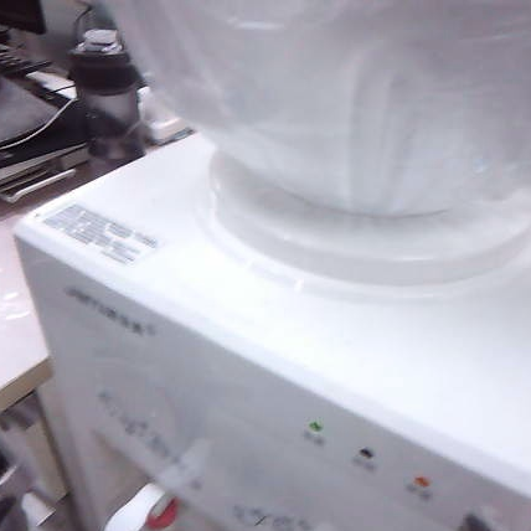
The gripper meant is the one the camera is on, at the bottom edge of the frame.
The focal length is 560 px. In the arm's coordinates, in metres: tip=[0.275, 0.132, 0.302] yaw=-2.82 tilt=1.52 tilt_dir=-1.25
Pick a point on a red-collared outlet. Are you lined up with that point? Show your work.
Red-collared outlet: pixel (165, 515)
Going straight down, the gripper lands: below the picture
Gap right in the picture ≈ -0.077 m
Gap up in the picture ≈ 0.169 m
Picture right, in the arm's axes = (cos(yaw), sin(yaw)) = (cos(-2.82), sin(-2.82)) = (-0.949, -0.316)
Picture up, in the arm's axes = (-sin(yaw), cos(yaw)) = (0.316, -0.949)
Move = gap right × picture right + gap up × picture up = -0.077 × (-0.949, -0.316) + 0.169 × (0.316, -0.949) = (0.126, -0.136) m
Goal = tip + move = (0.275, 0.132) + (0.126, -0.136) = (0.401, -0.004) m
Length of the move = √(0.126² + (-0.136)²) = 0.185 m
Lined up (within 0.02 m)? 0.185 ≥ 0.02, so no
